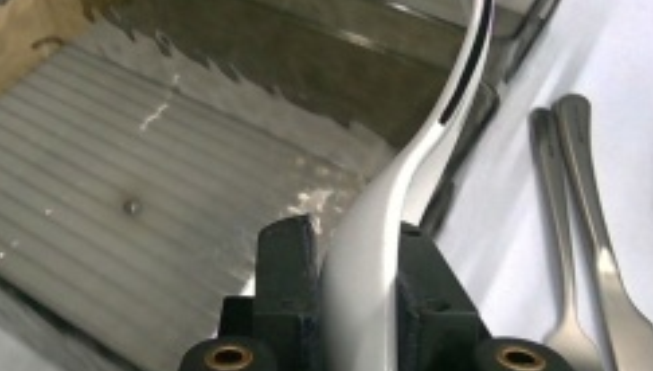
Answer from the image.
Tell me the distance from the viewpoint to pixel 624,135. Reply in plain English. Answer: The depth at pixel 624,135 is 322 millimeters.
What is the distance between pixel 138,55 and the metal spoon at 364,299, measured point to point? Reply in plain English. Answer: Going straight from pixel 138,55 to the metal spoon at 364,299 covers 270 millimeters.
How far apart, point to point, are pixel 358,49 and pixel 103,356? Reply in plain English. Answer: The direct distance between pixel 358,49 and pixel 103,356 works out to 153 millimeters.
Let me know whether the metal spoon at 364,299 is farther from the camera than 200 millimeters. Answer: No
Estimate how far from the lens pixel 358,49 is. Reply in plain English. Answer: The z-distance from the camera to pixel 358,49 is 240 millimeters.
